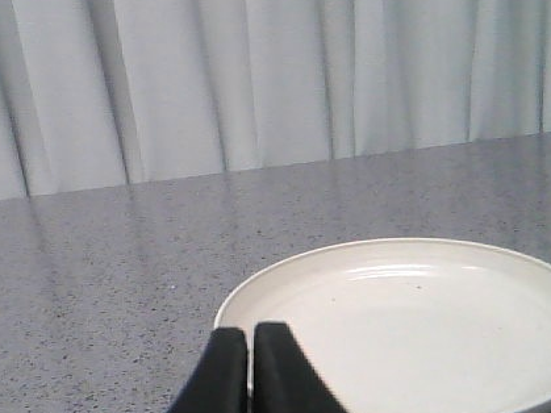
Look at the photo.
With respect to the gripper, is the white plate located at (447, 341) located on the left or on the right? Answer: To center on the white plate located at (447, 341), the arm must translate right.
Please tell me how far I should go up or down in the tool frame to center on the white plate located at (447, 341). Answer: For the arm to point straight at the white plate located at (447, 341), its up/down shift in the gripper's frame is 124 mm down.
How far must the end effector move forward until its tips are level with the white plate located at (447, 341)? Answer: The remaining forward travel before the fingers are even with the white plate located at (447, 341) is 196 mm.
